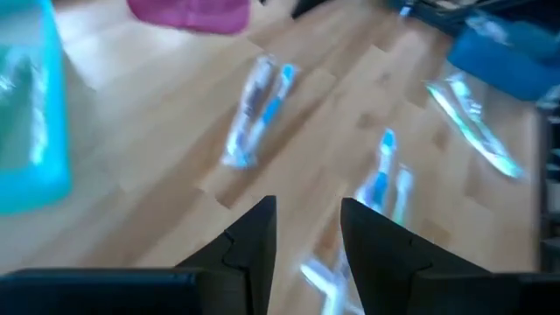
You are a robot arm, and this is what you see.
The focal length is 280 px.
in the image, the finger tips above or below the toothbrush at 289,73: Below.
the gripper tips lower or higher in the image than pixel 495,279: Higher.
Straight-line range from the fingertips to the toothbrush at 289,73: 32.9 centimetres.
